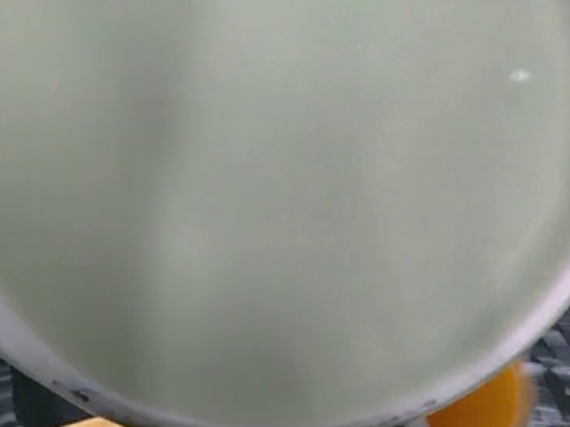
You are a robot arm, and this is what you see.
the surface at column 395, row 410 camera distance: 0.076 m
depth at the surface at column 13, row 274: 0.062 m
distance the surface at column 428, row 246 to the surface at column 13, row 274: 0.041 m
distance from the surface at column 89, row 259 to the surface at column 395, row 410: 0.041 m
the surface at column 428, row 246 distance from lens: 0.065 m
true distance the surface at column 311, row 270 to the surface at column 436, row 306: 0.015 m
